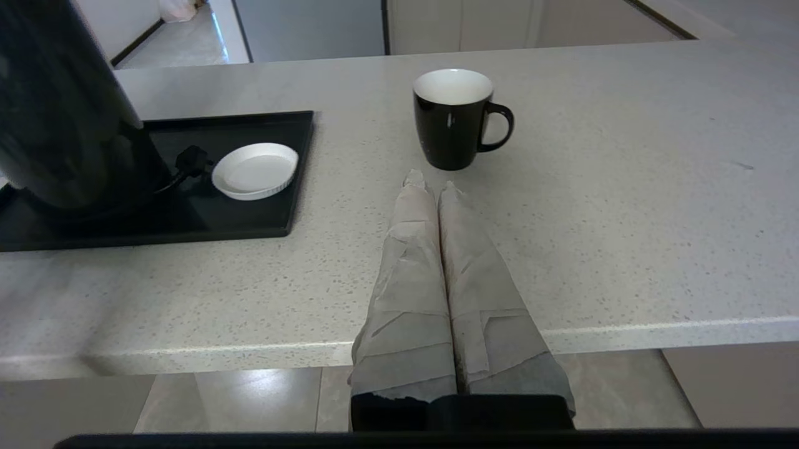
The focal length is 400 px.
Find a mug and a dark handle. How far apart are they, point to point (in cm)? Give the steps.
Mug: pixel (453, 106), depth ≈ 41.5 cm
Dark handle: pixel (492, 108), depth ≈ 44.2 cm
Offset across the image ≈ 4.7 cm
Depth offset = 44.2 - 41.5 = 2.7 cm
Total distance = √(offset across the image² + depth offset²) = √(4.7² + 2.7²) = 5.4 cm
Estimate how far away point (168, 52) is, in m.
2.977
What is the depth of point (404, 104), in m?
0.590
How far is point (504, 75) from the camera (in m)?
0.656
